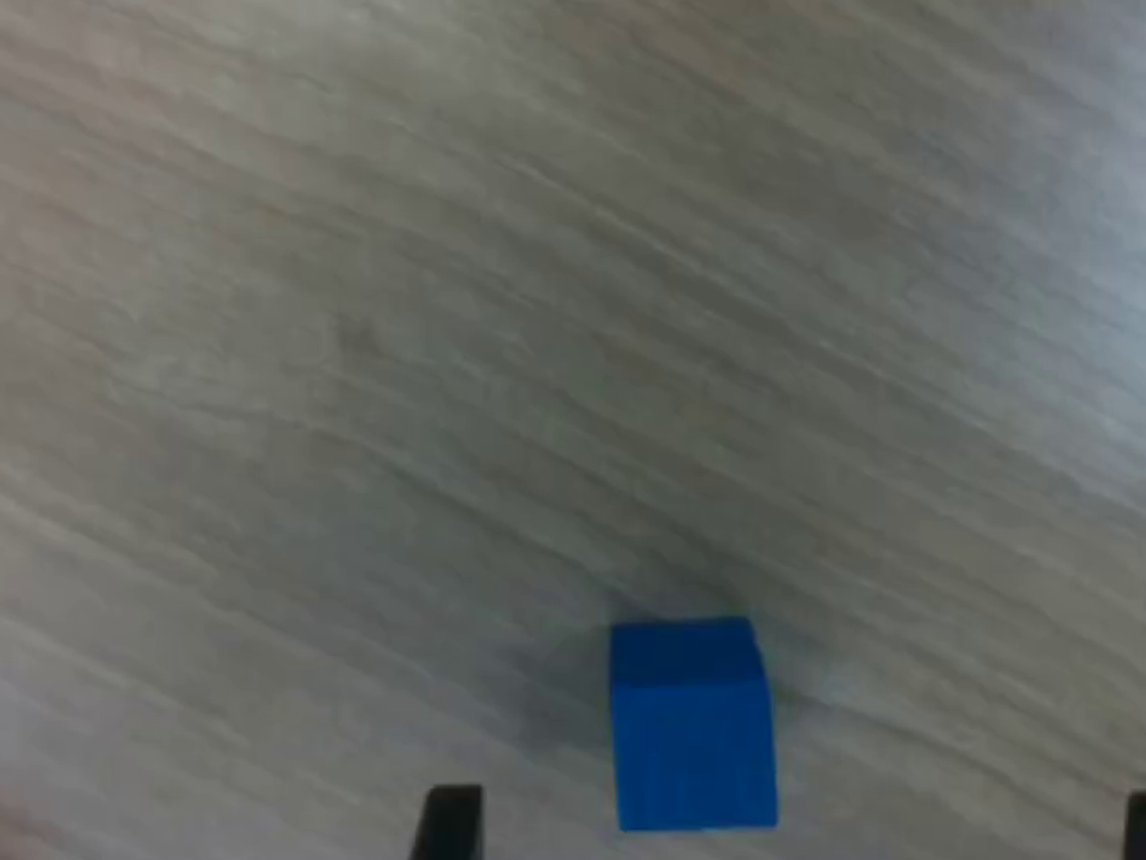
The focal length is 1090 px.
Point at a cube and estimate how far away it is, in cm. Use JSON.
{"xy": [693, 756], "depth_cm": 17.2}
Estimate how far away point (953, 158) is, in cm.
17.8
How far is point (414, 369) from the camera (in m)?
0.187
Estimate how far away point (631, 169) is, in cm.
17.9
